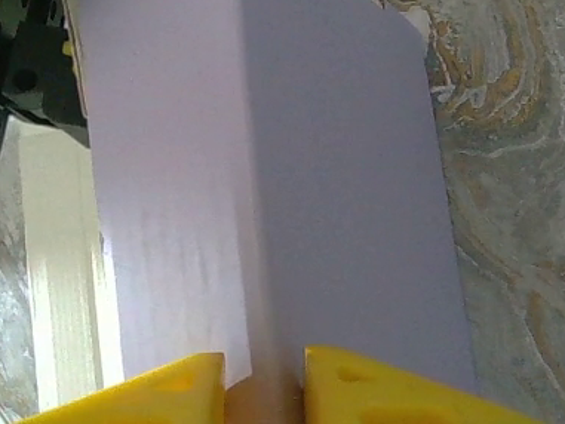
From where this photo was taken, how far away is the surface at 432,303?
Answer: 17.6 centimetres
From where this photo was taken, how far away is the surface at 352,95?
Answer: 13.6 centimetres
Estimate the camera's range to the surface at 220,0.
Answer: 9.4 centimetres
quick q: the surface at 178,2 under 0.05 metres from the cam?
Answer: no
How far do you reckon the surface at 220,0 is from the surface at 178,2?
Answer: 0.9 centimetres
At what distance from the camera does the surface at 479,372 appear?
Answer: 21.6 centimetres
